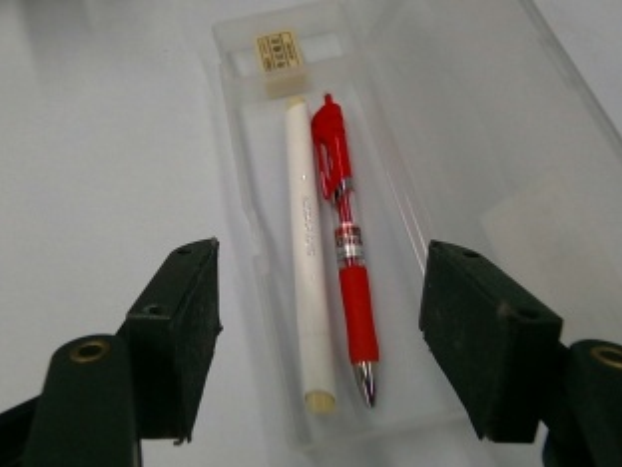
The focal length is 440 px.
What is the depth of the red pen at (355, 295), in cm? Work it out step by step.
Actual size ≈ 13.6 cm
Edge pixels: (324, 107), (374, 404)
Size in pixels = √((374 − 324)² + (404 − 107)²) = 301 px
Distance from the camera = focal length × actual size ÷ size in pixels = 440 × 13.6 ÷ 301 = 19.9 cm
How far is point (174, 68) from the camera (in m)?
0.248
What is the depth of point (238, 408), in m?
0.171
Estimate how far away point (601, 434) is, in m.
0.054
